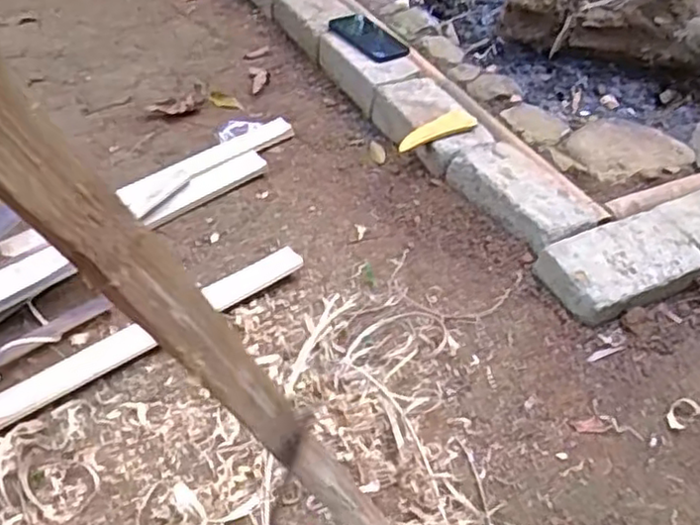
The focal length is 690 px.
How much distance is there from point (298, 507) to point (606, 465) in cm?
32.0

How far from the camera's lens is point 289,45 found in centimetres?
136.6

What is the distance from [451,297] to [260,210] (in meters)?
0.317

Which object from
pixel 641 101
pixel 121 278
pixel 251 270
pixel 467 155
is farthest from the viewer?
pixel 641 101

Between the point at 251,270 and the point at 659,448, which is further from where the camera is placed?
the point at 251,270

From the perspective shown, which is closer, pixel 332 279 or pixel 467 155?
pixel 332 279

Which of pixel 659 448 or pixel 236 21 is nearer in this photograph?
pixel 659 448

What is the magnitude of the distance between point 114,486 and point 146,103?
731mm

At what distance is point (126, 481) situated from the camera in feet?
2.199

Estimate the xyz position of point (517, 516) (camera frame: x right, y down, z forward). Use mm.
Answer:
(161, 244, 663)

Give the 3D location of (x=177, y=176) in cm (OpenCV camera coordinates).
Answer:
(-25.1, -12.5, 100.3)

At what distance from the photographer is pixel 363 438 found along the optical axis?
2.251ft

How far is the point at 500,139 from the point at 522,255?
0.776ft

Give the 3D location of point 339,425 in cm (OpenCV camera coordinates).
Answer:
(-1.1, 16.6, 70.3)

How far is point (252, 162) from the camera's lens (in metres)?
1.070

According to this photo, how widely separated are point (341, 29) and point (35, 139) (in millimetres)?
1185

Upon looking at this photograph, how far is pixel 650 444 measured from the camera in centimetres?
73.5

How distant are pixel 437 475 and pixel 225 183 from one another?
55.6cm

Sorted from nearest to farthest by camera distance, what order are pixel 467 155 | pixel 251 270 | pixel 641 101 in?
1. pixel 251 270
2. pixel 467 155
3. pixel 641 101

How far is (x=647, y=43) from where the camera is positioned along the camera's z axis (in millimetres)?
1371

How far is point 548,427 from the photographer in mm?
739

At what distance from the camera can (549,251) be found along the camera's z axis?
0.869 m

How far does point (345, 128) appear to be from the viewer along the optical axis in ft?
3.851
